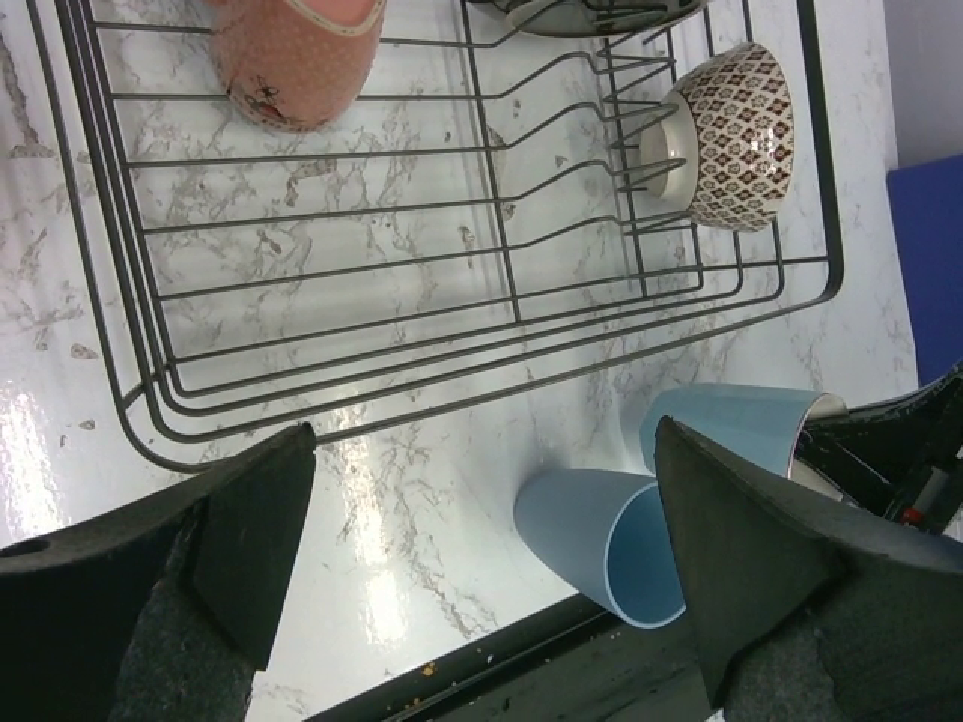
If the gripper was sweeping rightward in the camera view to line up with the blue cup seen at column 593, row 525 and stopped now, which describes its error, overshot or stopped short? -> Stopped short
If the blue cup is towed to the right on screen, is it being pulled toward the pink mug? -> No
